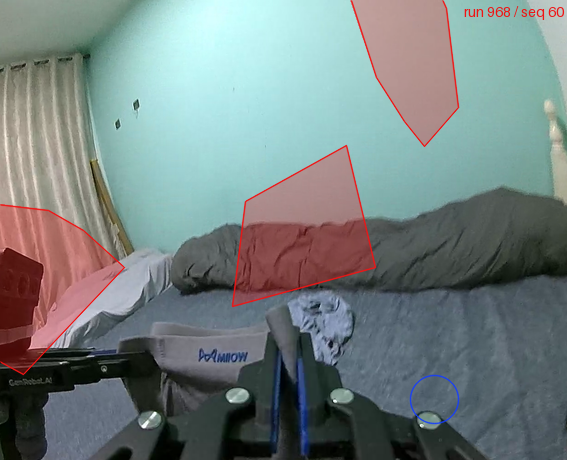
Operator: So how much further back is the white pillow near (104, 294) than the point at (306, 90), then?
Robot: The gap is 20.1 cm.
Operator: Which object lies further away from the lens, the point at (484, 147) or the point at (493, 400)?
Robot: The point at (484, 147) is more distant.
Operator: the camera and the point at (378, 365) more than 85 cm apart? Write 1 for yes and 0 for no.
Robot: 0
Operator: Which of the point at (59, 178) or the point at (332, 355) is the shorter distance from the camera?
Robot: The point at (332, 355) is the nearer one.
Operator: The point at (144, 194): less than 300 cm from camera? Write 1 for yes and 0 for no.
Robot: 1
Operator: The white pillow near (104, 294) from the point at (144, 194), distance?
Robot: Roughly 73.1 cm.
